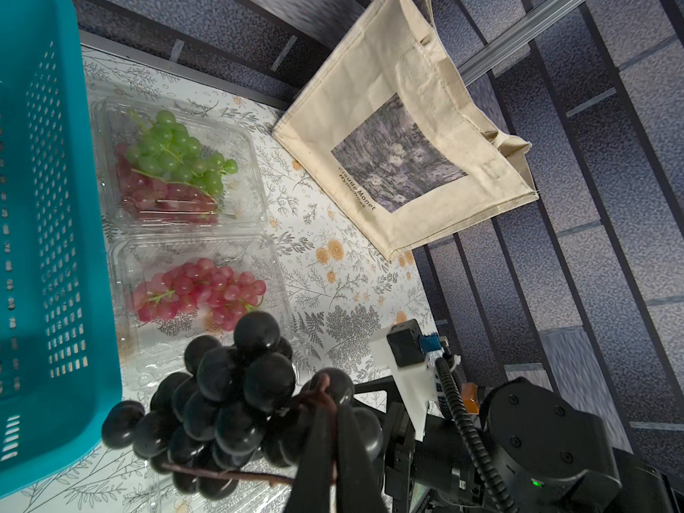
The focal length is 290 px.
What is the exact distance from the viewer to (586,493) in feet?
0.54

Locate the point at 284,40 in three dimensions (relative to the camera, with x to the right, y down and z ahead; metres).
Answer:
(-0.095, -0.331, 0.465)

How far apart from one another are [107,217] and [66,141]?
102 millimetres

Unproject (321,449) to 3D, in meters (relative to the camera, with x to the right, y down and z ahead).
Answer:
(-0.005, 0.043, 0.069)

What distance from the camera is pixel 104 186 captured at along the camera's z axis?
0.30 metres

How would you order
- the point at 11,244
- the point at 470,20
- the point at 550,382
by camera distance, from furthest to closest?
the point at 550,382
the point at 470,20
the point at 11,244

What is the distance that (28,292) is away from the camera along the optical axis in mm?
238

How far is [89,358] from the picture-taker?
18.7 centimetres

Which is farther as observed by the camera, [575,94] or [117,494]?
[575,94]

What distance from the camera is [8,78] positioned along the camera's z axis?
0.868 ft

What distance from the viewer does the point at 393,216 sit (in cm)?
57.7

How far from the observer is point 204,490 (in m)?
0.06

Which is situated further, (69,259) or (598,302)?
(598,302)

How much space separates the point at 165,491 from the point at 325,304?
291 millimetres

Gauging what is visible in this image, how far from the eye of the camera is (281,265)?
0.44 m

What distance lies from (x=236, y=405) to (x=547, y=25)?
808 mm

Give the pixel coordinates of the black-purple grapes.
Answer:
[225, 390]

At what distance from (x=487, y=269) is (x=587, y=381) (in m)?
0.27
